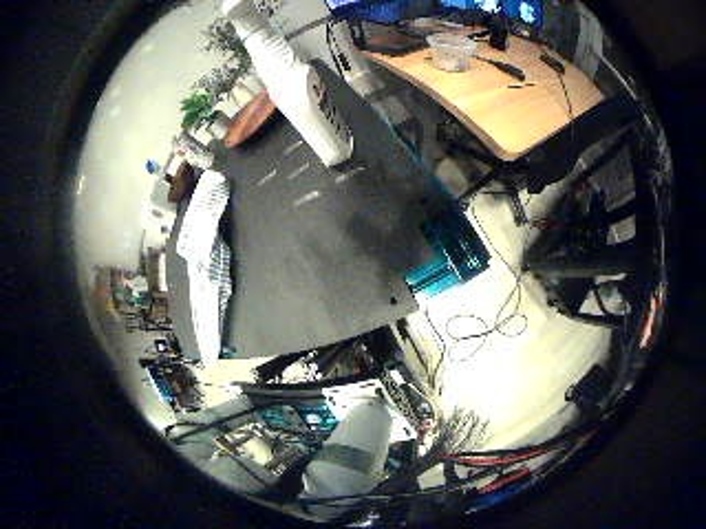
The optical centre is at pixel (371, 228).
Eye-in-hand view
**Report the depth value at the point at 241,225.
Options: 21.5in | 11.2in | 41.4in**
11.2in

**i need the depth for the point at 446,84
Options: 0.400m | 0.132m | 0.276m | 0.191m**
0.276m

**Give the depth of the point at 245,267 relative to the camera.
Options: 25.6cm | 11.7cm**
25.6cm

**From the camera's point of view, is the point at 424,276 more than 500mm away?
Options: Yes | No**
No

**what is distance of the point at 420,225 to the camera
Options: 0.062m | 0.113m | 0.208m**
0.208m

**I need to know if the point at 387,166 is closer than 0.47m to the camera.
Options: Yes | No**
Yes

